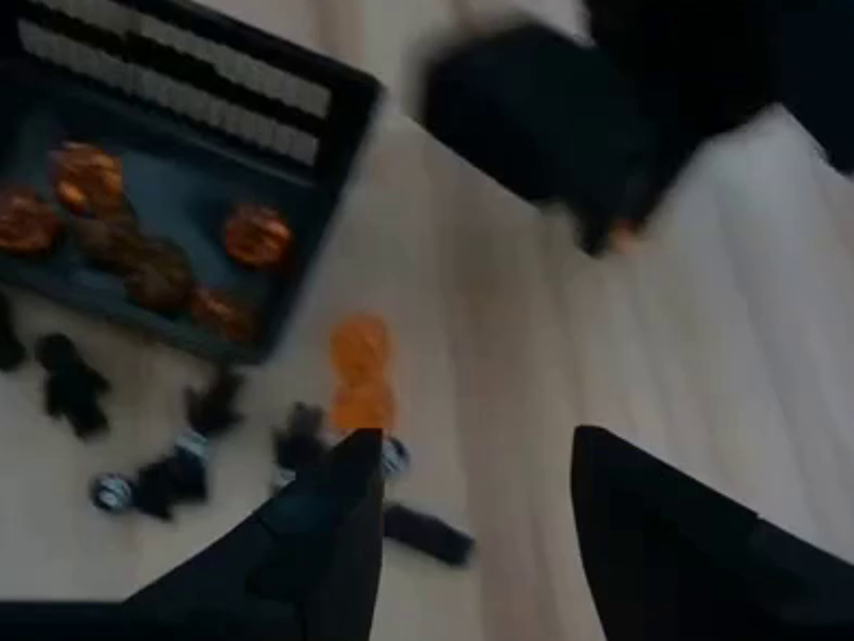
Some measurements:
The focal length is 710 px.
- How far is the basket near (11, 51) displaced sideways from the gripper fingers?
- Left: 15.9 cm.
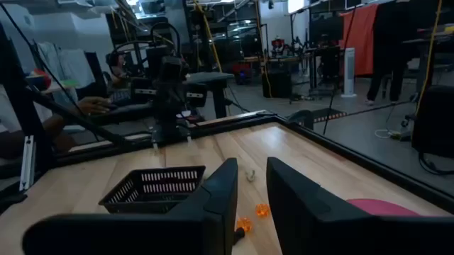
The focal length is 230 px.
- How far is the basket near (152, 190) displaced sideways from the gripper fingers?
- Left: 16.6 cm.
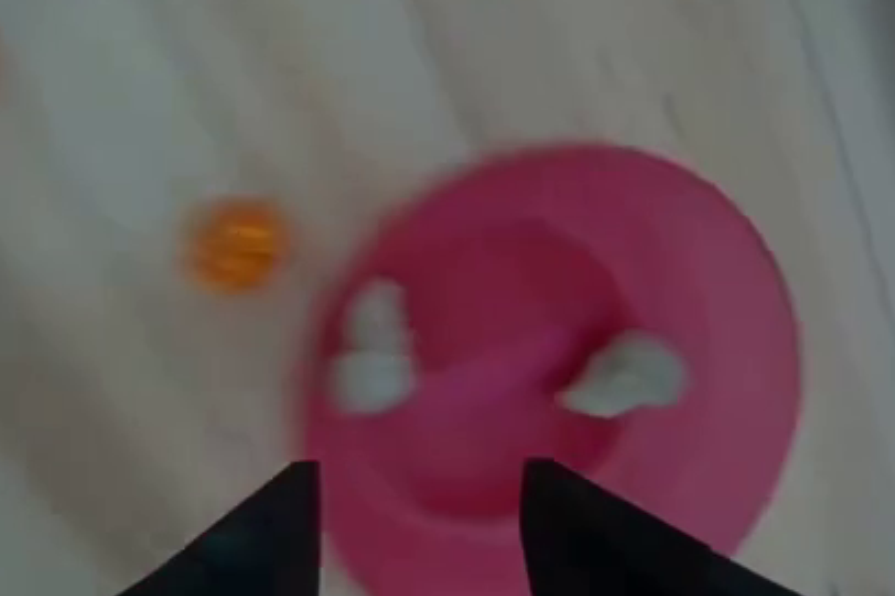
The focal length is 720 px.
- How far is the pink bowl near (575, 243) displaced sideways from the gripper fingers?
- Right: 4.8 cm.
